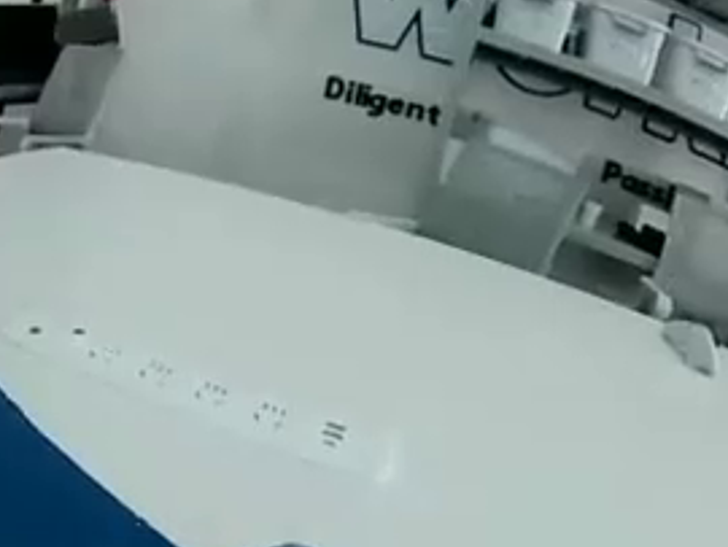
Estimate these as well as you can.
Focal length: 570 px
> What is the distance between the camera and the point at (370,60)?
About 2.42 m.
> how far past the point at (60,316) is the point at (297,57), depth-wise
About 2.04 m.
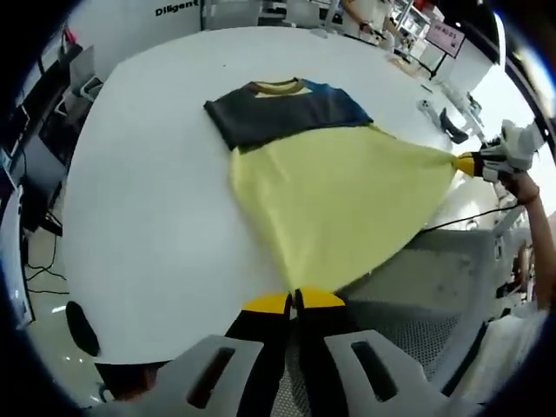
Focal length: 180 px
> What is the distance between the camera and the point at (340,133)?
About 0.33 m.
> how far past the point at (160,164) is the point at (232,69), depth-wise
About 0.13 m.
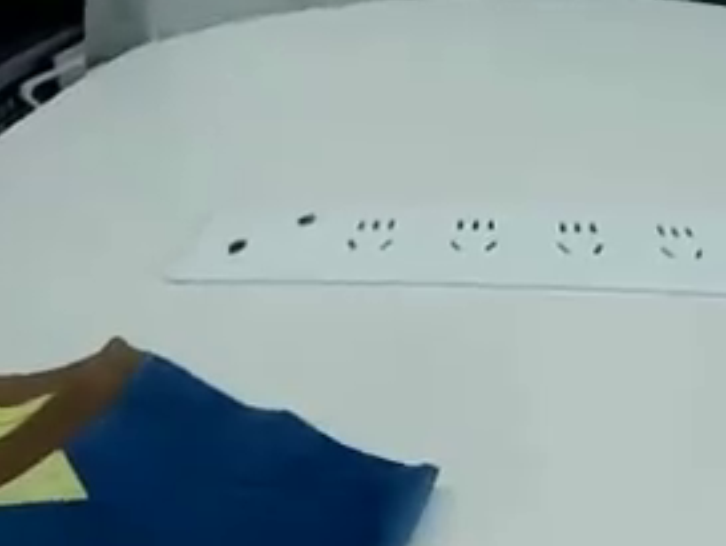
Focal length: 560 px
> What is the distance between the camera and the point at (370,193)?
About 0.27 m.
